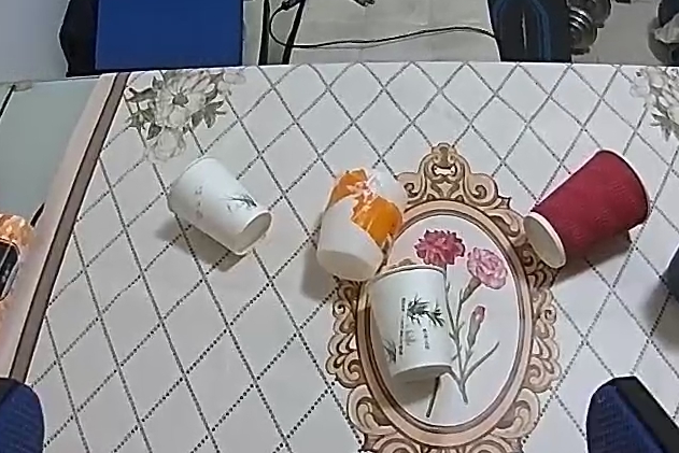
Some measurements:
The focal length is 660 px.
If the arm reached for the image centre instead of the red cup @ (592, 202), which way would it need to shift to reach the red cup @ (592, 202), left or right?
Right.
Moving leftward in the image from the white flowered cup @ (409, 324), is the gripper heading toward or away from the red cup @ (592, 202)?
Away from.
